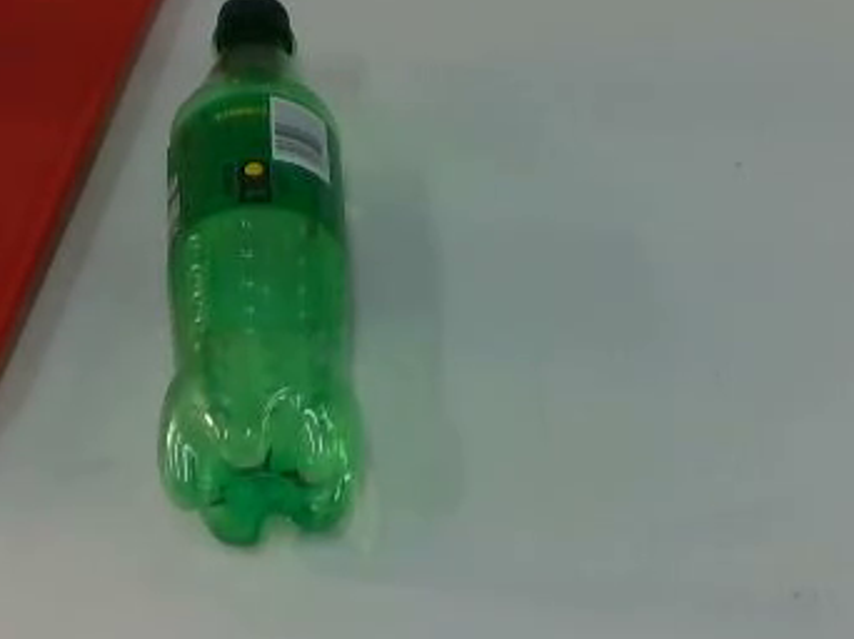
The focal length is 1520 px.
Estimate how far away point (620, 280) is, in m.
0.545
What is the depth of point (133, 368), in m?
0.528
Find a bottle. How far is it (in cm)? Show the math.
Pixel: (260, 443)
Edges: (168, 269), (348, 269)
Span in pixels = 348 − 168 = 180 px
True span ≈ 5.8 cm
Depth = focal length × true span ÷ span in pixels = 1520 × 5.8 ÷ 180 = 49.0 cm
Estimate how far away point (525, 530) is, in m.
0.475
